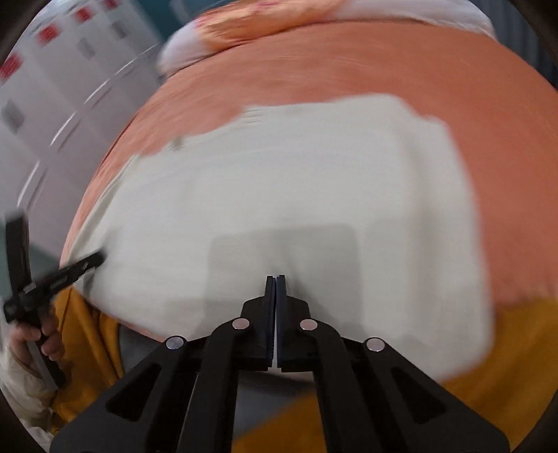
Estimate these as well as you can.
Estimate how far from the lens pixel 178,214 is. [m] Leave out the unit.
0.188
Estimate how far from the lens pixel 301,158 is. [m] Leave out the unit.
0.173
Estimate how far from the lens pixel 185,304 is. [m] Leave out the unit.
0.142
Estimate how far from the lens pixel 162,94 is. [m] Leave out the unit.
0.616
